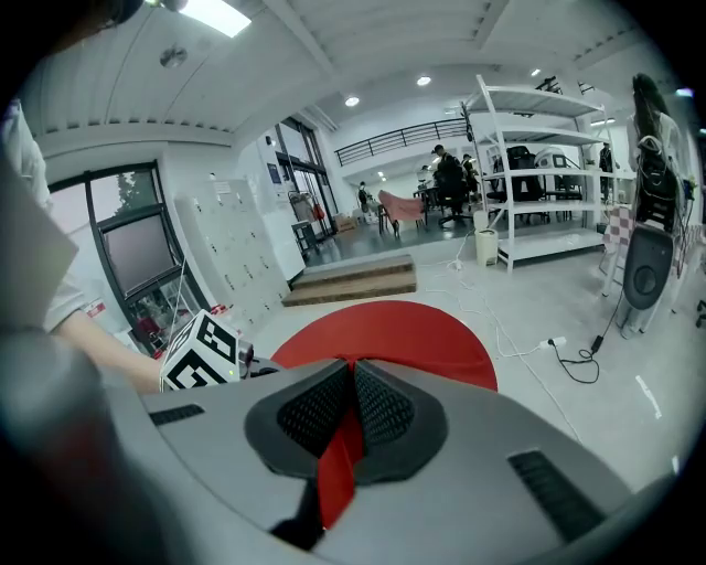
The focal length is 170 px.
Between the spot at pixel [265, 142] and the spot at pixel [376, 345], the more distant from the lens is the spot at pixel [265, 142].
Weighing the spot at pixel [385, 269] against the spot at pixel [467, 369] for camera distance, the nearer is the spot at pixel [467, 369].
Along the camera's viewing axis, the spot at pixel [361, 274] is 2.1 meters out.
